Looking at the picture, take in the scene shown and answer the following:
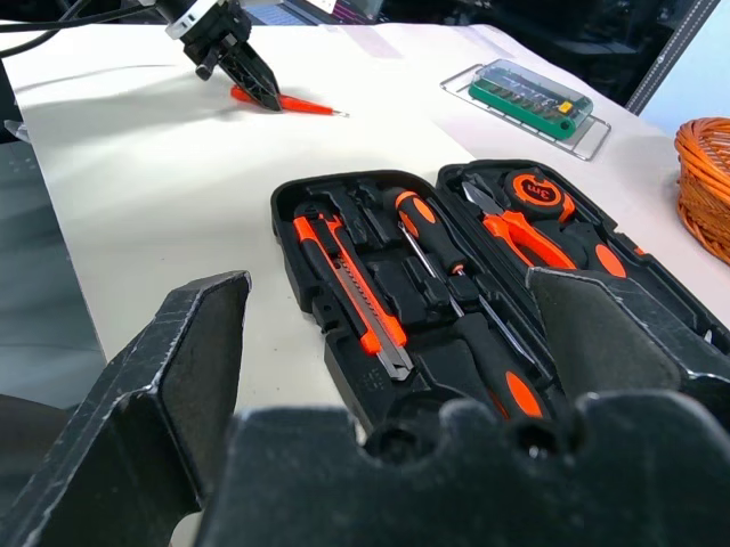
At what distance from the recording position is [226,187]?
1.179 feet

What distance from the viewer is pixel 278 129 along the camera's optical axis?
1.429 feet

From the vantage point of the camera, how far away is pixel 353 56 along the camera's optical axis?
60.6 centimetres

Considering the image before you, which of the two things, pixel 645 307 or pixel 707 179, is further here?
pixel 707 179

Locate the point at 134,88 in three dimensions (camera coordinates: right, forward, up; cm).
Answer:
(-21.7, 42.5, 17.7)

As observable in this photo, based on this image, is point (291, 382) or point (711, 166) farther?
point (711, 166)

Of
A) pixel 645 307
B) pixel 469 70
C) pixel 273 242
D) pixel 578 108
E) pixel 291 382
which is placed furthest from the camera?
pixel 469 70

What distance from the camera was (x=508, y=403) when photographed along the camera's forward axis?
25.1cm

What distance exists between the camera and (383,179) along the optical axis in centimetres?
37.3

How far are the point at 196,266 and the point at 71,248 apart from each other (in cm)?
8.1

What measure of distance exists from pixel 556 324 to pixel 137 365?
7.7cm

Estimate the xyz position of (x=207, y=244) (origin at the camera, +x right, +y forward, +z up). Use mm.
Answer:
(-107, 314, 20)

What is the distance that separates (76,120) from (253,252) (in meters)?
0.212

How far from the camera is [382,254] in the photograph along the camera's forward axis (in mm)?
327

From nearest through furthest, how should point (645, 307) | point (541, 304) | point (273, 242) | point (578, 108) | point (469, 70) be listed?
point (645, 307) → point (541, 304) → point (273, 242) → point (578, 108) → point (469, 70)

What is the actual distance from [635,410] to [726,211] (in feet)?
1.463

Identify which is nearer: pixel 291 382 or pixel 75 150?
pixel 291 382

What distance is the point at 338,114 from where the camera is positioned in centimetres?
48.0

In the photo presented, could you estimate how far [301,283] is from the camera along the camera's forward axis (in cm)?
28.4

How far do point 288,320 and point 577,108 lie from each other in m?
0.464

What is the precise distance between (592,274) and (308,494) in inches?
2.45

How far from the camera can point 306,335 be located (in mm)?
279

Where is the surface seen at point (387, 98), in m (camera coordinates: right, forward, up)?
(0.033, 0.535, 0.209)
